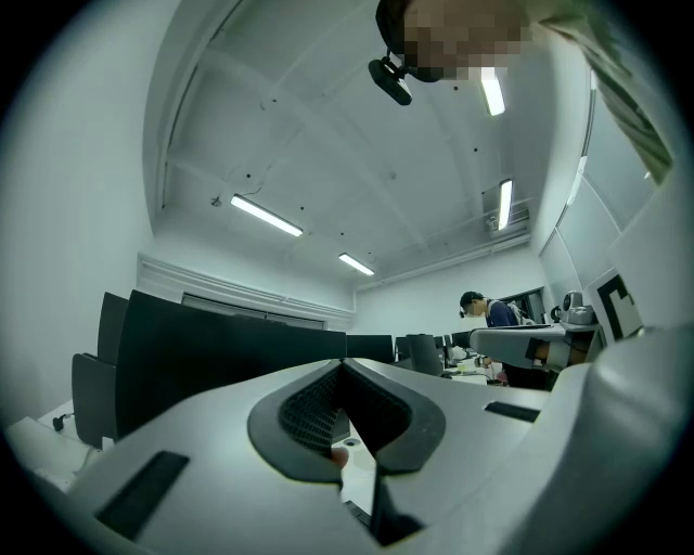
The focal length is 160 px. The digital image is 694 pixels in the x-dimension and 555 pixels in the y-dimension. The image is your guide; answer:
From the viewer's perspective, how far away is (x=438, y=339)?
2184mm

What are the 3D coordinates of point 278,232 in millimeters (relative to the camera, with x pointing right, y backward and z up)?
(-1424, -3274, 967)

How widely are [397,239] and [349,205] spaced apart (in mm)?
1529

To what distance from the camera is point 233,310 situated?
2.924 metres

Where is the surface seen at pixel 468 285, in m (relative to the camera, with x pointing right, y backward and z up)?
(2.972, -3.388, -0.186)

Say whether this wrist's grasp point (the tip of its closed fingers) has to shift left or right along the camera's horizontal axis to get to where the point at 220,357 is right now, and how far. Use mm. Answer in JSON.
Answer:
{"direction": "left", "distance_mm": 242}

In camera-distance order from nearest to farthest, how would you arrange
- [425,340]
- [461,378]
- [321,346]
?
[321,346] → [425,340] → [461,378]

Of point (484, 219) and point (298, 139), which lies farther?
point (484, 219)

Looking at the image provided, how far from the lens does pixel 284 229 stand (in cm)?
245.7

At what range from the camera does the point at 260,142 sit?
1707 mm

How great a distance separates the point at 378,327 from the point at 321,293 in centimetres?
186.8

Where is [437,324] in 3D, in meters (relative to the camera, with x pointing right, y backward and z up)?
(2.214, -3.549, -1.125)

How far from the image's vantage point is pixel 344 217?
3.127 meters

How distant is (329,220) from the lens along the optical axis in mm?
3171

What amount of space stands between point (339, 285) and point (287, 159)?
357.9cm

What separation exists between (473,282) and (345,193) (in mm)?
3520

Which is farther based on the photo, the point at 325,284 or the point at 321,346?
the point at 325,284

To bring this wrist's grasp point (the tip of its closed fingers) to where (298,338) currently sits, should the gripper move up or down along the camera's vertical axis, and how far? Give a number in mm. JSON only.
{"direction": "down", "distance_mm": 98}

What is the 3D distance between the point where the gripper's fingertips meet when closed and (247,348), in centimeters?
28.9

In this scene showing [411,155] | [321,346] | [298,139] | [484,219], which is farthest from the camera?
[484,219]

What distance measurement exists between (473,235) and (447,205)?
4.550 feet

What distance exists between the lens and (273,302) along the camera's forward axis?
3.277 m

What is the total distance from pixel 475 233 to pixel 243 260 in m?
5.448

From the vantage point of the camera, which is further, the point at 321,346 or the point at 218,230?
the point at 218,230

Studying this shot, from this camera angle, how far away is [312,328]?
0.426 m

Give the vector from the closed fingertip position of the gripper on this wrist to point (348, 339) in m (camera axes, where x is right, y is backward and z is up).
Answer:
(0.015, -0.956, -0.366)

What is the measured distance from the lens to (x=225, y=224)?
2.837 meters
